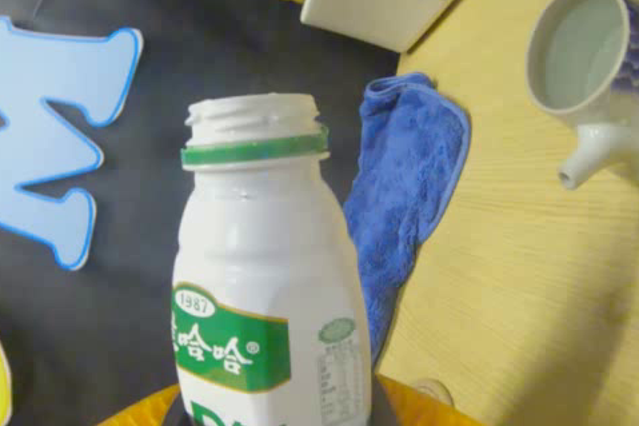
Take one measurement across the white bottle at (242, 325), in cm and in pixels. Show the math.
Real size ≈ 5.2 cm
Endpoints: (172, 331), (365, 315)
Size in the image = √((365 − 172)² + (331 − 315)²) = 194 px
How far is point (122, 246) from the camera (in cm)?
54.8
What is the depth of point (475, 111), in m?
0.36
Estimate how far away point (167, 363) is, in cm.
54.1
